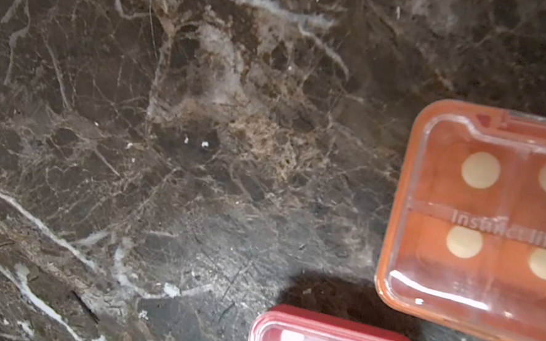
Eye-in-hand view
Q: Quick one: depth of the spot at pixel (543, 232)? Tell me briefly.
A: Close to 133 millimeters.
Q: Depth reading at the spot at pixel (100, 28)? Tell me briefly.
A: Roughly 191 millimeters from the viewpoint.
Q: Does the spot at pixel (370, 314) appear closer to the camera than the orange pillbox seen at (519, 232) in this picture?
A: no
